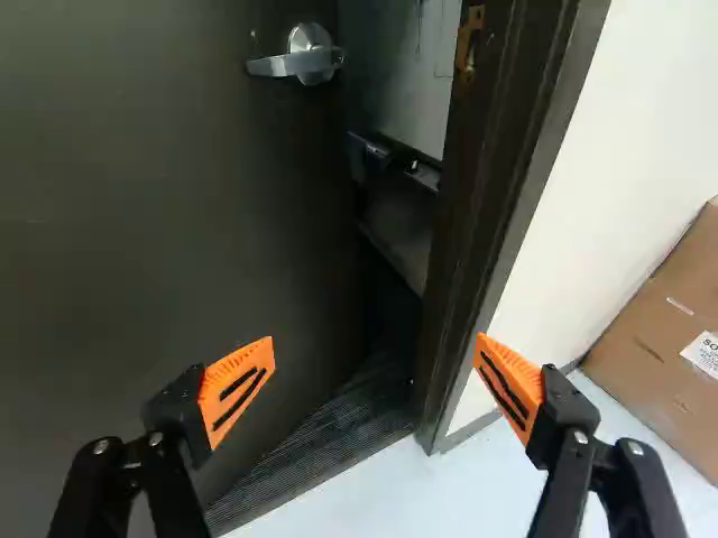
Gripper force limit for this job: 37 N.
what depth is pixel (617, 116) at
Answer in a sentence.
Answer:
In camera coordinates, pixel (617, 116) has a depth of 11.9 inches.
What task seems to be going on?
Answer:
The gripper seems to be opening or closing a door.
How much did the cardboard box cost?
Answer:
Can't tell from the photo.
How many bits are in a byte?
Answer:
Eight bits.
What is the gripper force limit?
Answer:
The gripper force limit is 37 N.
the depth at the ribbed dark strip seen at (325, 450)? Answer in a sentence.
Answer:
The ribbed dark strip seen at (325, 450) is at a depth of 34.1 inches.
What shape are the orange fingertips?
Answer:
They are tapered wedges, roughly triangular.
